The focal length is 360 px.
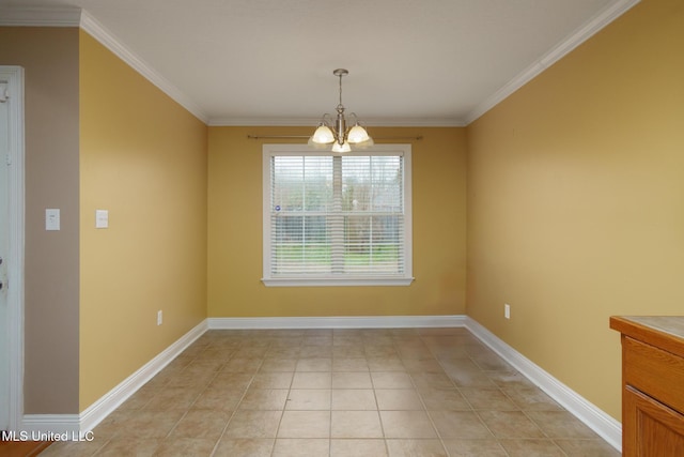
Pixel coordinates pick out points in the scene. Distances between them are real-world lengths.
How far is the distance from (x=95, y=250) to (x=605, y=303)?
10.8 feet

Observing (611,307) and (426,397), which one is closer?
(611,307)

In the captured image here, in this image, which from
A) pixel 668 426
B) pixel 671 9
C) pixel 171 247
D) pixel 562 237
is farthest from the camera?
pixel 171 247

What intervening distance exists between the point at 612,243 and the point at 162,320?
3.58 metres

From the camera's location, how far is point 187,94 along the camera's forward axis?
11.9 ft

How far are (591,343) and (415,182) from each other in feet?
8.77

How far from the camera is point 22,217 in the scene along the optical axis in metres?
2.16

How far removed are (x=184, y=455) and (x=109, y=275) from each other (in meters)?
1.30

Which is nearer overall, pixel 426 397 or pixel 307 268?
pixel 426 397

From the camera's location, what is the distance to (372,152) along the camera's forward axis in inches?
177

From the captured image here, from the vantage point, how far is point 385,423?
236cm

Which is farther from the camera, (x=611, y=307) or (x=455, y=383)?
(x=455, y=383)

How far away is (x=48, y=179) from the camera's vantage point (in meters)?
2.18

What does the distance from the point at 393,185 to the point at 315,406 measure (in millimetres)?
2830

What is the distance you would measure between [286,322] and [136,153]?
8.52 ft

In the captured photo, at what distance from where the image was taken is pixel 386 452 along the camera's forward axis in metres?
2.06

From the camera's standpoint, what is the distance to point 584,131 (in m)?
2.39

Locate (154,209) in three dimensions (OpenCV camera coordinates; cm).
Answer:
(-167, -17, 317)

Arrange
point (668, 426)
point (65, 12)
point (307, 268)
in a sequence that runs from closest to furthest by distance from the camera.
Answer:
point (668, 426)
point (65, 12)
point (307, 268)

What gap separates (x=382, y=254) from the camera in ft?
15.0

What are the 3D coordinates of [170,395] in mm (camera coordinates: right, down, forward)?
(-1324, 1287, 2756)

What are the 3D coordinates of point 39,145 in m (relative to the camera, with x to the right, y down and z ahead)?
(-1.84, -0.51, 2.17)

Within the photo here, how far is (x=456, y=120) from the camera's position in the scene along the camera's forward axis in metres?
4.51
